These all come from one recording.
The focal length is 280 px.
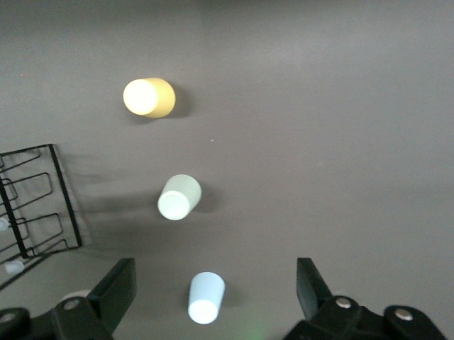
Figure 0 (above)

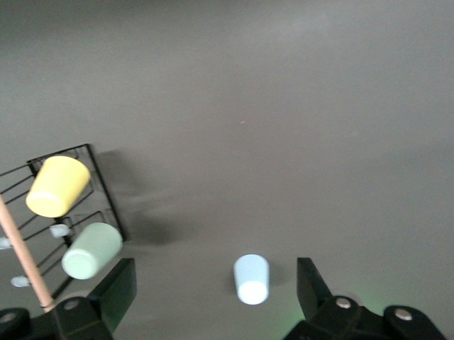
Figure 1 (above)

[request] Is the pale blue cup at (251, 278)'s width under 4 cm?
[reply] no
